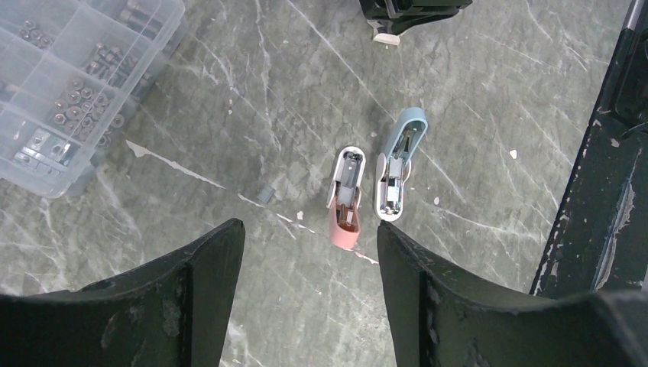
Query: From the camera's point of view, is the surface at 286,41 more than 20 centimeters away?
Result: Yes.
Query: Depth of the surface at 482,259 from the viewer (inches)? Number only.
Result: 13.5
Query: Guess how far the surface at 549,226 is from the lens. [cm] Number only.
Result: 35.9
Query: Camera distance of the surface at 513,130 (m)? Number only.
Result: 0.365
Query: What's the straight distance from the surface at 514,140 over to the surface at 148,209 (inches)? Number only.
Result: 15.2
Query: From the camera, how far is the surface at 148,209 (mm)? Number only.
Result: 302
